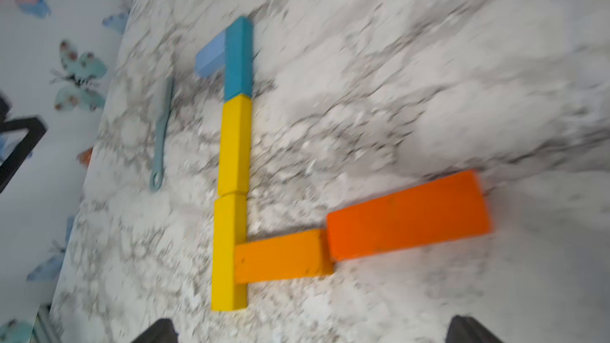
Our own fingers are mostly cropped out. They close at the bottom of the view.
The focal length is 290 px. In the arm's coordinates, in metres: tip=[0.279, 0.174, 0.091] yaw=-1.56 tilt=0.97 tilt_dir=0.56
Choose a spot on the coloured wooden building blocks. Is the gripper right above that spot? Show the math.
Coloured wooden building blocks: pixel (235, 141)
Spot straight below the gripper: (402, 311)
Error right in the image ≈ -0.142 m
Error up in the image ≈ 0.129 m
Image right, in the arm's axes = (cos(yaw), sin(yaw)) = (cos(-1.56), sin(-1.56)) = (0.011, -1.000)
Image up, in the arm's axes = (-sin(yaw), cos(yaw)) = (1.000, 0.011)
Move = error right × image right + error up × image up = -0.142 × (0.011, -1.000) + 0.129 × (1.000, 0.011) = (0.127, 0.143) m
New position = tip + move = (0.279, 0.174) + (0.127, 0.143) = (0.406, 0.317) m
Distance to move = √(0.127² + 0.143²) = 0.191 m
Lined up (within 0.02 m)? 0.191 ≥ 0.02, so no
